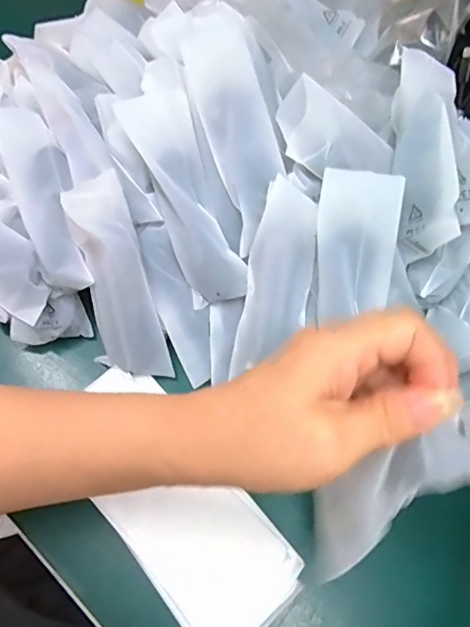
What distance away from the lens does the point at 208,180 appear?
0.345 meters

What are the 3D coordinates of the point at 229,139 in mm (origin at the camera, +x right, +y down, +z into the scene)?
(-4, -122, 339)

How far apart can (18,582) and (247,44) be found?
0.433 m

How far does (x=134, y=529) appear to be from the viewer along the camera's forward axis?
32.7 cm

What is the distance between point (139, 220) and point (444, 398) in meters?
0.246

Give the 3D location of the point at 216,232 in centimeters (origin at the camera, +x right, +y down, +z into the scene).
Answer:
(-1.3, -5.7, 34.3)

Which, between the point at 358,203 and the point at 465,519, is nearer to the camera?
the point at 358,203

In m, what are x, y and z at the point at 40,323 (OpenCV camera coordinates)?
(-0.148, 0.008, 0.366)

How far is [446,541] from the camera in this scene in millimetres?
353

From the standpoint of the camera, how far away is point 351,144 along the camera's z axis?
1.121 ft

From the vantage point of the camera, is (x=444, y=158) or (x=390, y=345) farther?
(x=444, y=158)

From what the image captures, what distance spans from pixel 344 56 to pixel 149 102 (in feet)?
0.545

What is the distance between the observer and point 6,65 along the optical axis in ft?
1.423

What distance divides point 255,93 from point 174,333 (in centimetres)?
18.0

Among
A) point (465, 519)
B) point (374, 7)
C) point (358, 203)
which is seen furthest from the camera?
point (374, 7)

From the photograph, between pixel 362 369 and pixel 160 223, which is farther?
pixel 160 223

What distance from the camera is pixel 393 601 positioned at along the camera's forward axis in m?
0.339

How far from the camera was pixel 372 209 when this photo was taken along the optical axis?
1.048 ft

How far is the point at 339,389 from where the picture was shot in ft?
0.614

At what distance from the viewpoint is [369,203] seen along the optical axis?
31.8cm

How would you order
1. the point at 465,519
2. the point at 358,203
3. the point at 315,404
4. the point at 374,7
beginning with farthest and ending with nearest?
1. the point at 374,7
2. the point at 465,519
3. the point at 358,203
4. the point at 315,404

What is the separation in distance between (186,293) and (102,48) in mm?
215

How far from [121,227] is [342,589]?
0.289m
